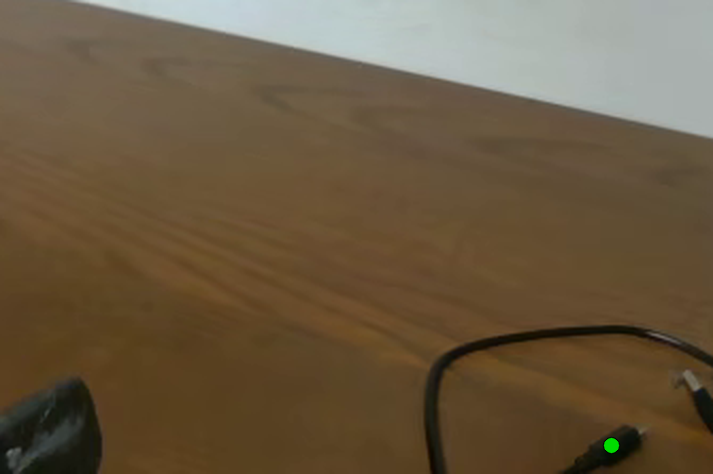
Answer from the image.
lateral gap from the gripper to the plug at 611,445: right by 81 millimetres
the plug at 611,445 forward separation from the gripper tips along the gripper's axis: 157 millimetres
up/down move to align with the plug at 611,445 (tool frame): down by 156 millimetres
